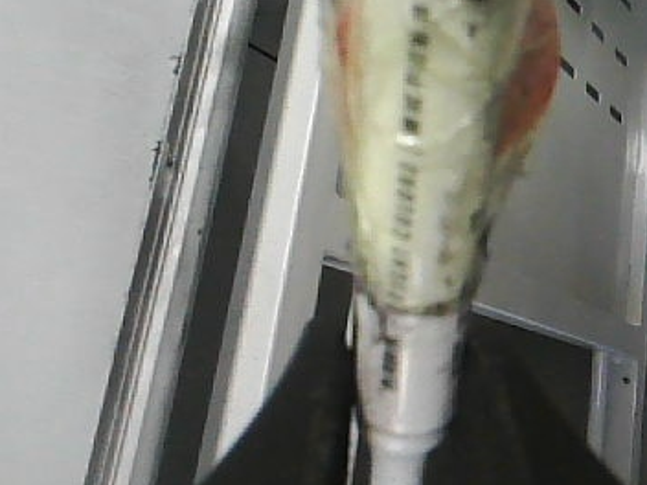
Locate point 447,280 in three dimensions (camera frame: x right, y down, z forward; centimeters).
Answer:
(1.4, 0.4, 10.1)

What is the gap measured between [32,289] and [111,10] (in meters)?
0.07

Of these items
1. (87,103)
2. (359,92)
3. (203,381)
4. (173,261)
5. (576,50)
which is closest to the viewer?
(359,92)

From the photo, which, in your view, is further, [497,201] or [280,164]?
[280,164]

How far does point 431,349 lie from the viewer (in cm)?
10.7

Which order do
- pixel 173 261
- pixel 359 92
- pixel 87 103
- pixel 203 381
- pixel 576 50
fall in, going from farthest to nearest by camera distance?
pixel 576 50
pixel 203 381
pixel 173 261
pixel 87 103
pixel 359 92

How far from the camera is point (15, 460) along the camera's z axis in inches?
8.57

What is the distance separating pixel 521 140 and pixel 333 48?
0.02 metres

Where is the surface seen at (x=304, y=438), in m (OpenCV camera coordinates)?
(-0.002, 0.018, 0.087)

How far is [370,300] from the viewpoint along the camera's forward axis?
0.11 m

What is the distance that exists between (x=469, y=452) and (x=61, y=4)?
160 millimetres

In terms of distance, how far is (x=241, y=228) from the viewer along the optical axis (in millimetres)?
283

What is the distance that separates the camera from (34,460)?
222 mm

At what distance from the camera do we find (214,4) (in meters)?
0.25

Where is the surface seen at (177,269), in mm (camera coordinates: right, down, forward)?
(-38, 7, 247)

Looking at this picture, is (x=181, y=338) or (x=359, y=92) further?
(x=181, y=338)

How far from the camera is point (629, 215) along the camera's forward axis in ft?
1.94

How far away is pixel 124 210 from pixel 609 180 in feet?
1.33

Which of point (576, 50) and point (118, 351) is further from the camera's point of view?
point (576, 50)

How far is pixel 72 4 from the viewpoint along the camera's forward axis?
218 millimetres

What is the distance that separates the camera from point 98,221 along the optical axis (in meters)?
0.23

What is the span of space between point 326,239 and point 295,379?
8.02 inches

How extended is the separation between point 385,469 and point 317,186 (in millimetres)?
180
